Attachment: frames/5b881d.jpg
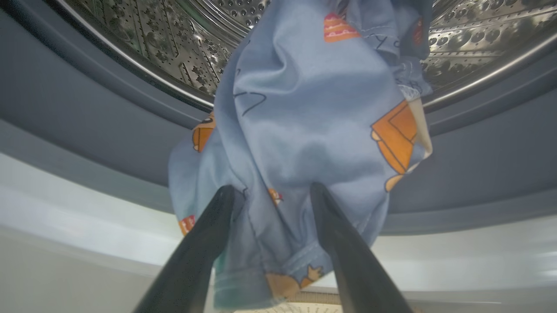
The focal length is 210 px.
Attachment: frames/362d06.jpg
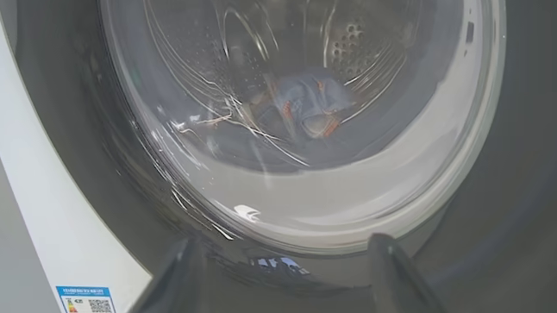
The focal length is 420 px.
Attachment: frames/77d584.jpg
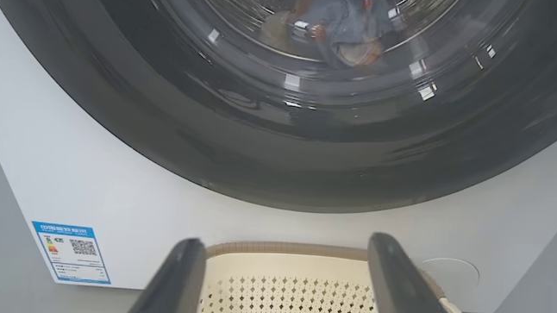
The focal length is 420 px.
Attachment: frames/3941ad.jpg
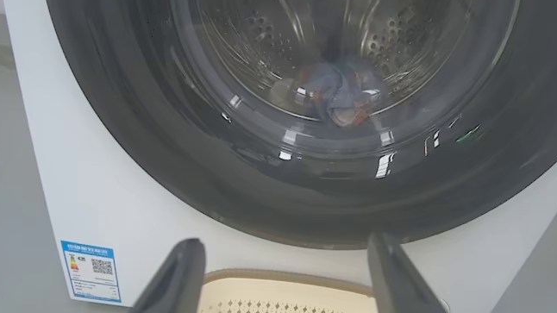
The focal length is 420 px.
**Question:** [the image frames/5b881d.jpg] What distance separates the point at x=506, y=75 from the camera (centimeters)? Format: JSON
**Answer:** {"answer_cm": 9.0}

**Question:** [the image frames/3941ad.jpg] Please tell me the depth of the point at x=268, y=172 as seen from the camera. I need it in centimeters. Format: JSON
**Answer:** {"answer_cm": 42.0}

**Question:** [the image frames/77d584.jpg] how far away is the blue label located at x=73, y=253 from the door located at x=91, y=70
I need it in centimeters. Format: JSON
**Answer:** {"answer_cm": 26.9}

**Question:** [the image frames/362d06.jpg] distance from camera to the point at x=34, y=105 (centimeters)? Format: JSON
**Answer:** {"answer_cm": 37.6}

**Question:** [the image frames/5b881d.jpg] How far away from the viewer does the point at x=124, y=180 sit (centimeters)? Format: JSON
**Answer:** {"answer_cm": 10.9}

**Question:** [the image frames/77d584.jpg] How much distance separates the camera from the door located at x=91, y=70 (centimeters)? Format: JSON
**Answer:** {"answer_cm": 30.5}

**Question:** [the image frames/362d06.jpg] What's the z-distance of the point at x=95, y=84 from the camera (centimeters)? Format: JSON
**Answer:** {"answer_cm": 37.3}

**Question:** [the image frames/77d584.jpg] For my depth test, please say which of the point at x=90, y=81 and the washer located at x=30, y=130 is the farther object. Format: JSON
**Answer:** {"answer": "washer located at x=30, y=130"}

